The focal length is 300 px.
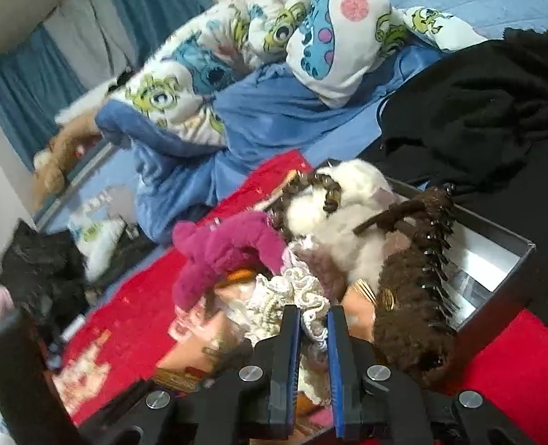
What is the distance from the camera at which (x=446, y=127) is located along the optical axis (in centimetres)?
23.3

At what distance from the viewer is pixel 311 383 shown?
0.361 feet

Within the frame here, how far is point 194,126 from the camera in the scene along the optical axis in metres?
0.860

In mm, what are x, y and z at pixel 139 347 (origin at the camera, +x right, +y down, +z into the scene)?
(-224, 199, 428)

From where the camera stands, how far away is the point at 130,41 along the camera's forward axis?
1.581 metres

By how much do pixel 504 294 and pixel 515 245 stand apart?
0.030m

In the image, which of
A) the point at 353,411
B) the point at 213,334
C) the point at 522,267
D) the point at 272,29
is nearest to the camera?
the point at 353,411

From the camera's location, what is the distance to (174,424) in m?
0.063

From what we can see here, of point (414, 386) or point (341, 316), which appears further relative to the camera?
point (341, 316)

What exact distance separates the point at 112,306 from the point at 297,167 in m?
0.625

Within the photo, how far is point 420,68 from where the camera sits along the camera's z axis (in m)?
0.662

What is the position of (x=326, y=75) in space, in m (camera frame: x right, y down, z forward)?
(0.130, -0.394, 0.733)

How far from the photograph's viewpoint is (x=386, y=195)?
21.3 cm

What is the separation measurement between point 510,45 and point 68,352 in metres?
1.159

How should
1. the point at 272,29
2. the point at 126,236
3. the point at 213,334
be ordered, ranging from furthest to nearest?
the point at 126,236 > the point at 272,29 > the point at 213,334

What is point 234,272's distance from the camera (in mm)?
298

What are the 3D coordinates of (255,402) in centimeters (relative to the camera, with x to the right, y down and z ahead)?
(-0.6, 4.9, 7.2)

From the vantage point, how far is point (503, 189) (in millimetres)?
191

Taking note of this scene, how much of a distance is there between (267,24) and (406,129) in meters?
0.799

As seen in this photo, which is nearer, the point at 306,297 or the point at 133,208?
the point at 306,297

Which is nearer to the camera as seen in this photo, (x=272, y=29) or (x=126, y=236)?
(x=272, y=29)

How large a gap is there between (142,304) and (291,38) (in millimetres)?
823

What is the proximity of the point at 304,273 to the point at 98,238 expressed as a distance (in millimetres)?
1401
